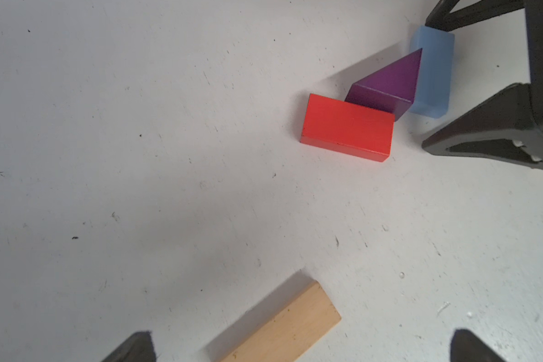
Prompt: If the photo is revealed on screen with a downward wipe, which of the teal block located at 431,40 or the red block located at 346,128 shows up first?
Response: The teal block.

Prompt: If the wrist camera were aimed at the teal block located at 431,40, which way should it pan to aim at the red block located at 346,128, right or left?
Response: Left.

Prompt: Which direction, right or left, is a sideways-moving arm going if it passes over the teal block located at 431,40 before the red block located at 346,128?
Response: Left.

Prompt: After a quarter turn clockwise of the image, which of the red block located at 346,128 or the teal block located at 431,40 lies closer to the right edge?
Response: The teal block.

